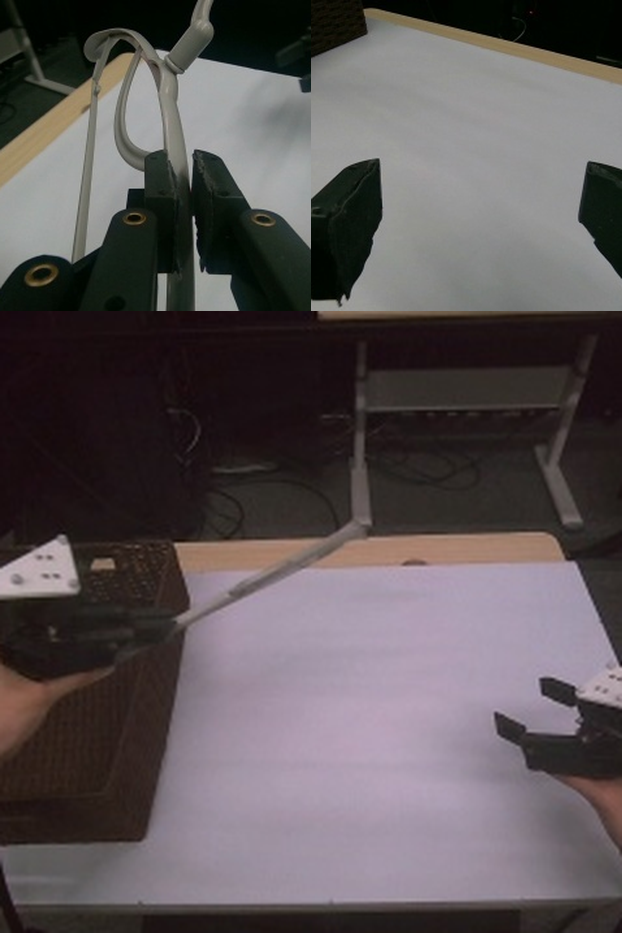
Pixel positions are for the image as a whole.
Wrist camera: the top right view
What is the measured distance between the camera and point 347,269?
0.233ft

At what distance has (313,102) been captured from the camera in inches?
13.56

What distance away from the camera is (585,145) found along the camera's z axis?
285 millimetres

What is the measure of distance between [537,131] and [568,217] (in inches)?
4.22

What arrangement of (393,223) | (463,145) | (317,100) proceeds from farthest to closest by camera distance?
(317,100)
(463,145)
(393,223)

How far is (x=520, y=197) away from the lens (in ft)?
0.781

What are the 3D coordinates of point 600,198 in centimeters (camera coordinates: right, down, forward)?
(4.2, 1.4, 9.1)

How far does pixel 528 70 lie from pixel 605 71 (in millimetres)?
136

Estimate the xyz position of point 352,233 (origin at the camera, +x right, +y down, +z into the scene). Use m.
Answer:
(-0.030, 0.021, 0.073)

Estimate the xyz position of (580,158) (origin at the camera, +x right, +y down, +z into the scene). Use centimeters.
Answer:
(10.8, 0.3, 27.1)

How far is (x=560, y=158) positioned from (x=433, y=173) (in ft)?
0.396

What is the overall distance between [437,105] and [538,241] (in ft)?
0.653

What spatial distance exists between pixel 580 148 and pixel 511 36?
1588 mm

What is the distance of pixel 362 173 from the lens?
0.279 ft

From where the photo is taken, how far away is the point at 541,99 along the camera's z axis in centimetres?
34.8

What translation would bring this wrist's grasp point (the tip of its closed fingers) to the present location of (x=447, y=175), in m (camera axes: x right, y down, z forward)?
(-0.021, 0.012, 0.143)

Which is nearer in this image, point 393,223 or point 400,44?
point 393,223

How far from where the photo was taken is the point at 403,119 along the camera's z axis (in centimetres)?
31.8

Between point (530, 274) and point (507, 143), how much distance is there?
134mm

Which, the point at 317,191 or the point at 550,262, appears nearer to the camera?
the point at 550,262

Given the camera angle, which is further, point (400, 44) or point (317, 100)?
point (400, 44)

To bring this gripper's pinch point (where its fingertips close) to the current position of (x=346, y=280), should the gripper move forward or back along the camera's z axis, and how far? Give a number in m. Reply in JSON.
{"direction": "back", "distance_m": 0.042}

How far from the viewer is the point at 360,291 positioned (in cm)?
18.2

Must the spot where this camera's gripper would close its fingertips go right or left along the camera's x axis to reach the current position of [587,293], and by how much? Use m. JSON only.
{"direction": "right", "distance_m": 0.074}

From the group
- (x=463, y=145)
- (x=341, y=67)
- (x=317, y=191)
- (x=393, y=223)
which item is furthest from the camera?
(x=341, y=67)

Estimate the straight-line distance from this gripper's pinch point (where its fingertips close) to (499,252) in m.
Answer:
0.111

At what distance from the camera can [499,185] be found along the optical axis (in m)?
0.248
